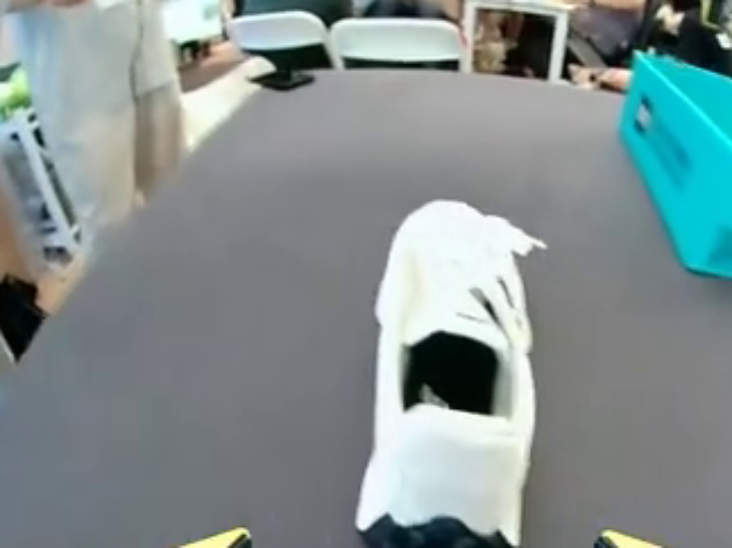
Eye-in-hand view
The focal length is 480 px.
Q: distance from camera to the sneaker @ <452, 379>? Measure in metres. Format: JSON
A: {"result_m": 0.275}
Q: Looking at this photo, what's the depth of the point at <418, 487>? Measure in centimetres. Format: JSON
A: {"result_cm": 18.7}
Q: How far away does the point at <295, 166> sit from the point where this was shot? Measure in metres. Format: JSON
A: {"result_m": 0.599}
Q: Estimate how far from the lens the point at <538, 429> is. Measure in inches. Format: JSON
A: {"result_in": 11.4}
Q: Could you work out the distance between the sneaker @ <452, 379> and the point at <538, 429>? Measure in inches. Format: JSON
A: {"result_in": 3.0}
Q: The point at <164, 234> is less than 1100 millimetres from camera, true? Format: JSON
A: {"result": true}
